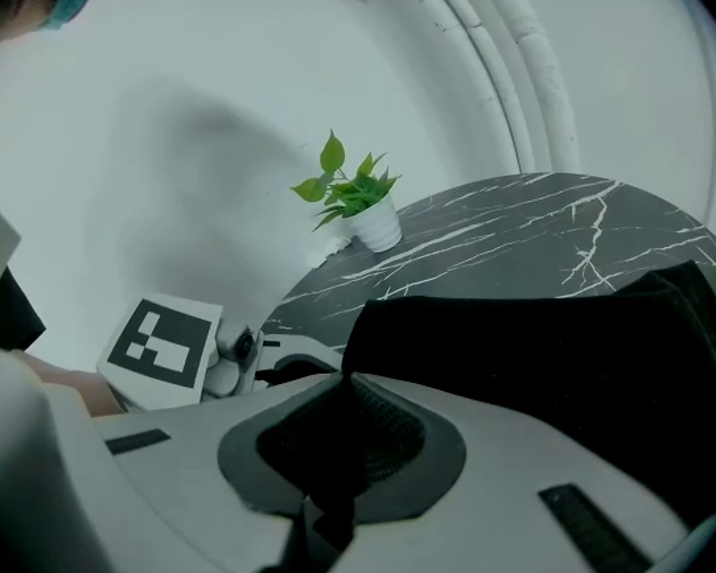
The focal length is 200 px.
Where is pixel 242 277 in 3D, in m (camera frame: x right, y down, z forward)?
(-0.286, -0.020, 0.451)

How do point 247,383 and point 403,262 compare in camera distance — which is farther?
point 403,262

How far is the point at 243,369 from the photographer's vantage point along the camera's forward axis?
0.421 feet

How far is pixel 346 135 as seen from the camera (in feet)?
1.640

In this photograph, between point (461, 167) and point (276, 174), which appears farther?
point (461, 167)

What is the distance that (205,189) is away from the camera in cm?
36.0

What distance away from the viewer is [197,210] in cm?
36.2

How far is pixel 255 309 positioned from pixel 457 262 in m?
0.471

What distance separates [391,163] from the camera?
59.3 cm

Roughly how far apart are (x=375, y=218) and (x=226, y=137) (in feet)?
1.358

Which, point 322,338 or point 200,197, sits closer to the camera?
point 322,338

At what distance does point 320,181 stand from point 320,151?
199mm

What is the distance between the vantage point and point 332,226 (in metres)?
0.545

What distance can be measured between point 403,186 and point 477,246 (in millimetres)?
468

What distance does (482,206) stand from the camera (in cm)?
32.9

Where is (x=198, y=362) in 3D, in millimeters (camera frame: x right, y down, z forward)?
(-93, 45, 94)

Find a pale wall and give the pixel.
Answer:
[192, 115]

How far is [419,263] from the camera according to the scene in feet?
1.013
